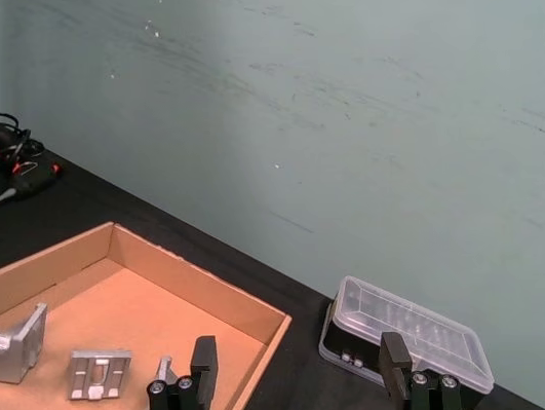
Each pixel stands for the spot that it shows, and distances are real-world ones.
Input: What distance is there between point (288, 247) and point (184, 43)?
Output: about 43.8 centimeters
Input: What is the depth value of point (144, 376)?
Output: about 29.7 centimeters
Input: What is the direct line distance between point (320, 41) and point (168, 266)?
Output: about 47.6 centimeters
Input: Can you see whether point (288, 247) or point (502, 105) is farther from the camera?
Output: point (288, 247)
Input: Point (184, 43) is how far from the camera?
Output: about 76.6 centimeters
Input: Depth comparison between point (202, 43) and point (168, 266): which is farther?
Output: point (202, 43)
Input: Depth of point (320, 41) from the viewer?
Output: about 67.8 centimeters
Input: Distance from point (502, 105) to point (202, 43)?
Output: about 51.9 centimeters
